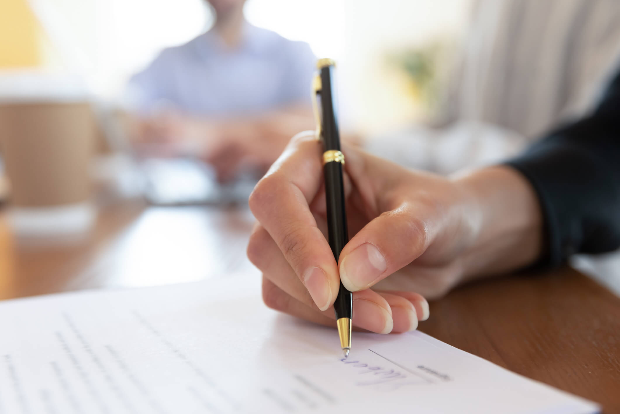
[INFO] further back: the light blue shirt or the black pen: light blue shirt
[INFO] width (the gold pen clip) (mm): 3
[INFO] est. distance the light blue shirt at (227, 75) to the black pen at (332, 185) (mm): 1038
